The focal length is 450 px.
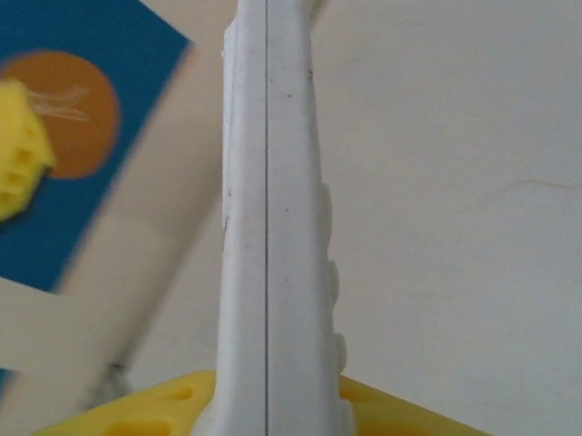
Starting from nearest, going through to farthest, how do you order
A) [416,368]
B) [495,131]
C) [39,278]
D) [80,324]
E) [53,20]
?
[416,368], [495,131], [53,20], [39,278], [80,324]

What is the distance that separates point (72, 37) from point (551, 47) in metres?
0.53

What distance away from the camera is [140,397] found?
7.5 cm

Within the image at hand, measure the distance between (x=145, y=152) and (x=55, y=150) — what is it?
12.1 centimetres

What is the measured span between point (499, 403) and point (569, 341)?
0.06m

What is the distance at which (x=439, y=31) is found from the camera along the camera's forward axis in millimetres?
497

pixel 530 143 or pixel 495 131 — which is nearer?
pixel 530 143

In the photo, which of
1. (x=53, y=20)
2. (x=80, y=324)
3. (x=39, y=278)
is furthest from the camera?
(x=80, y=324)

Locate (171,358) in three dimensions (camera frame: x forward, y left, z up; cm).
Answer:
(58.2, 15.8, -18.6)

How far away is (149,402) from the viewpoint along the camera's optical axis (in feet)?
0.24

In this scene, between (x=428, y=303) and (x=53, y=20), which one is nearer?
(x=428, y=303)

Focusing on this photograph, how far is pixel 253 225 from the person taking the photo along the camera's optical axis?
0.197ft

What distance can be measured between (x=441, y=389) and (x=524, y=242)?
12.2 cm

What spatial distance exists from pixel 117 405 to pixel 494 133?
0.39m

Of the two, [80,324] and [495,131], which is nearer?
[495,131]

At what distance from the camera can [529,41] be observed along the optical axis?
0.41 metres

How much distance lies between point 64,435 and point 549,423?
302 mm

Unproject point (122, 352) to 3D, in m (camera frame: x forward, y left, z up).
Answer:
(0.697, 0.270, -0.216)

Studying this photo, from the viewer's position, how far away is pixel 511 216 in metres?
0.35

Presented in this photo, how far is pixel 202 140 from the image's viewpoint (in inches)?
27.35

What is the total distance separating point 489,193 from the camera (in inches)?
14.69

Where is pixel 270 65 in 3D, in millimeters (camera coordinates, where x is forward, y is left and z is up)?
(76, 4, 25)

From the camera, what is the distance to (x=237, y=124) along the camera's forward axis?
0.230ft
